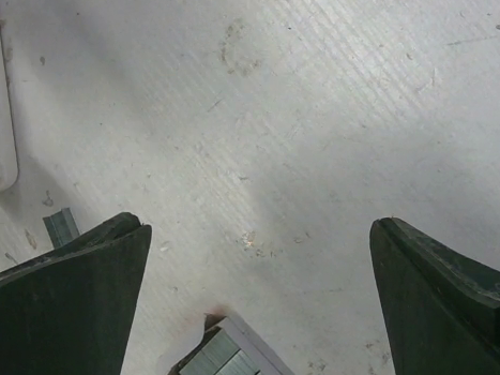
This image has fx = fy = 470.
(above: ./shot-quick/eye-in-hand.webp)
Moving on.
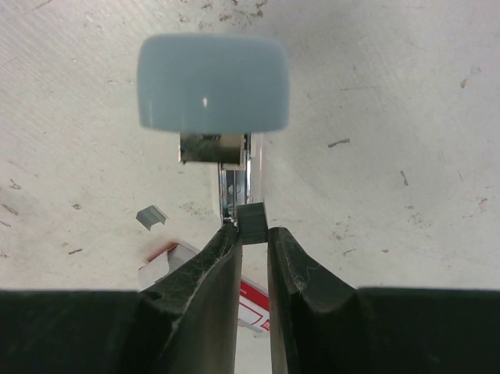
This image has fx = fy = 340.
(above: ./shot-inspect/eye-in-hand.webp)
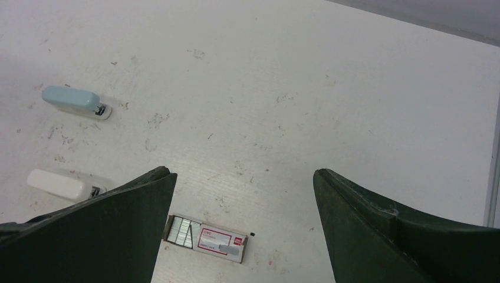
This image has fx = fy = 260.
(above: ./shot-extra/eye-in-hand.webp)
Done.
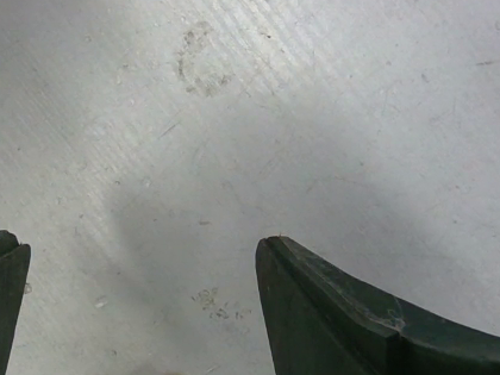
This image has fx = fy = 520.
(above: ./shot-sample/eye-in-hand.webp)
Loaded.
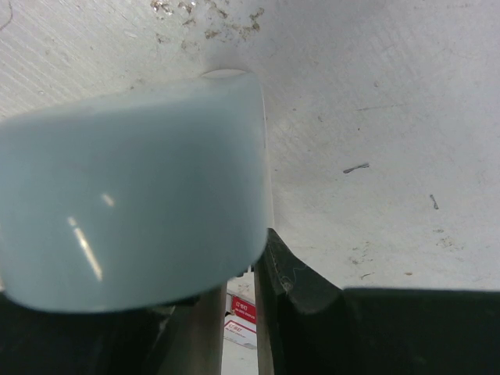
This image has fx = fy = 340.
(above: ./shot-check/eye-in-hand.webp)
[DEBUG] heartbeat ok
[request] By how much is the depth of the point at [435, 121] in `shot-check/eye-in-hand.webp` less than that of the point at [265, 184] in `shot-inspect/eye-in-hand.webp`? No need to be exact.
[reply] 67 mm
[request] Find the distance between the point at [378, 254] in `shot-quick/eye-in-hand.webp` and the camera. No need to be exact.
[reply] 142 mm
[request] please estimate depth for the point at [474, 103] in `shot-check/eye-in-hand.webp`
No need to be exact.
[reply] 140 mm
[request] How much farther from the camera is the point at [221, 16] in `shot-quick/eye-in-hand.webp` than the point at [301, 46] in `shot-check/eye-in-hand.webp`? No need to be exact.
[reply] 83 mm
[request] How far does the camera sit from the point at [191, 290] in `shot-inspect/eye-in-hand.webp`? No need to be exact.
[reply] 73 mm
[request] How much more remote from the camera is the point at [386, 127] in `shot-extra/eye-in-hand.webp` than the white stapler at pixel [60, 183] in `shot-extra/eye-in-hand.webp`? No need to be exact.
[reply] 54 mm
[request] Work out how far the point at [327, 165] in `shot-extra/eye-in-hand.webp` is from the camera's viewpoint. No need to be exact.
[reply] 395 mm
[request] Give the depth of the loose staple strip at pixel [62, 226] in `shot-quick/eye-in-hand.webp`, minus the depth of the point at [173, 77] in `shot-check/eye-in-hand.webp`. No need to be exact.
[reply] 108 mm
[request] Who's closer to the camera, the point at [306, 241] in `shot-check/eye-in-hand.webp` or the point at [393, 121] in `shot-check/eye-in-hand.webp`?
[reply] The point at [393, 121] in `shot-check/eye-in-hand.webp`
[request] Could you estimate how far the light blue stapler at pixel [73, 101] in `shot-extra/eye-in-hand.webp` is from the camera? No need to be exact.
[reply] 400 mm
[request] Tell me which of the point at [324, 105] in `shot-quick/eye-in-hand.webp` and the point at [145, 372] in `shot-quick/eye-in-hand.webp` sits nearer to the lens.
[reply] The point at [324, 105] in `shot-quick/eye-in-hand.webp`
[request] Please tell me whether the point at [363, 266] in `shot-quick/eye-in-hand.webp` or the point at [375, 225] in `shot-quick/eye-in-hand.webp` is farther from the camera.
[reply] The point at [363, 266] in `shot-quick/eye-in-hand.webp`
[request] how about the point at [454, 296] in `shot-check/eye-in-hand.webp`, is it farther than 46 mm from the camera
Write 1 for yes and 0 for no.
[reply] 0
